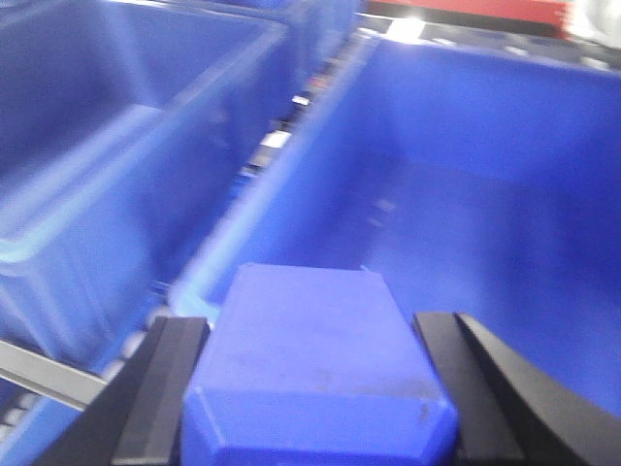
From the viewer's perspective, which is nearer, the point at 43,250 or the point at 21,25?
the point at 43,250

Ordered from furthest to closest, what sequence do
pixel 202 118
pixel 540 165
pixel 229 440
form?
pixel 540 165 > pixel 202 118 > pixel 229 440

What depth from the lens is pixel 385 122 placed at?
0.673m

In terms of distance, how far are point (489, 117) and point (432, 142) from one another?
0.263ft

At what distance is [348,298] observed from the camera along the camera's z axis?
105mm

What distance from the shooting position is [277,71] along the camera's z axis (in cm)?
70.7

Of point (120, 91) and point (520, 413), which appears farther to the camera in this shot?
point (120, 91)

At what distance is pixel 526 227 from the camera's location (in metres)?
0.584

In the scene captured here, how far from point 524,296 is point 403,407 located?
48.6 cm

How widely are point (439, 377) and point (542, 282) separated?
490mm

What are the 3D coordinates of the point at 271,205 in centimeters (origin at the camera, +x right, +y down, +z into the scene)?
(-3.2, -0.9, 39.3)

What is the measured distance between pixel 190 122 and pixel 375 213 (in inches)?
9.72

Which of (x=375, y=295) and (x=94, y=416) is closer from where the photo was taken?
(x=94, y=416)

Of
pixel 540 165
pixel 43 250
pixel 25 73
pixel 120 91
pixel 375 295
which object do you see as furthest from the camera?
pixel 120 91

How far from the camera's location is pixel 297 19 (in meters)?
0.739

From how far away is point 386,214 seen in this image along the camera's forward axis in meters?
0.601

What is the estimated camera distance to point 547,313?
489 millimetres

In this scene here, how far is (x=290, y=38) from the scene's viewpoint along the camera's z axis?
2.399 feet

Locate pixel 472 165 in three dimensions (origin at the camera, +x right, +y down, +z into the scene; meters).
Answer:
(0.222, -0.070, 0.664)

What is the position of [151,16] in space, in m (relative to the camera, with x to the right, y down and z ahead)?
(-0.238, -0.299, 0.727)

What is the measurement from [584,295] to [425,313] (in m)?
0.475

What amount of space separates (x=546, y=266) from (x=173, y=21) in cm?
60.8

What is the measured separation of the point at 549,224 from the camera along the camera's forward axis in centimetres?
58.7
